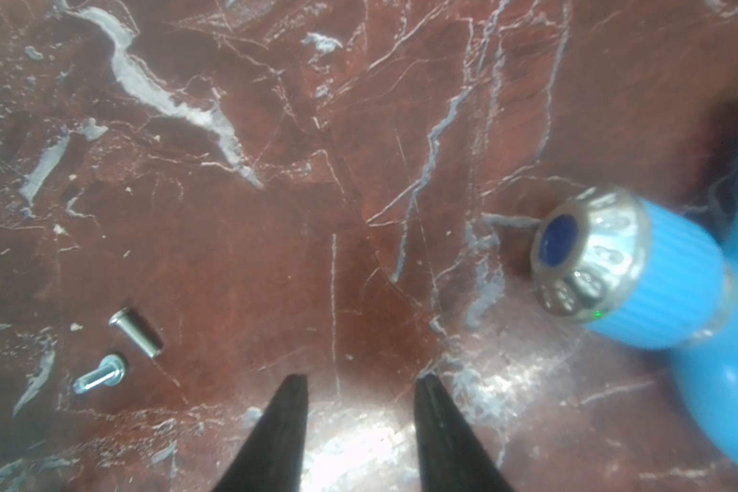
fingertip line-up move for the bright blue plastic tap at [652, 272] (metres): 0.069 to the right, 0.041 up
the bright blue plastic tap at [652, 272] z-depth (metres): 0.076
